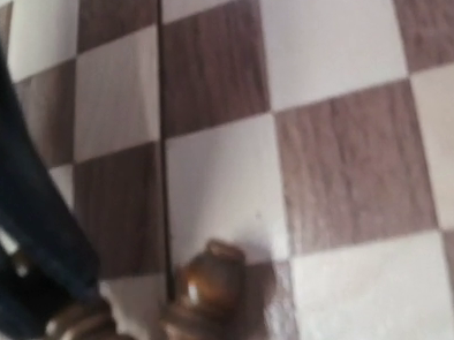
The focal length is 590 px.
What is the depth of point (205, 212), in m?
0.125
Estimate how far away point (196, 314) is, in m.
0.106
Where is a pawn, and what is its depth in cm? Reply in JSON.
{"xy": [212, 280], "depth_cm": 10.7}
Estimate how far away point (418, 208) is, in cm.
10.6
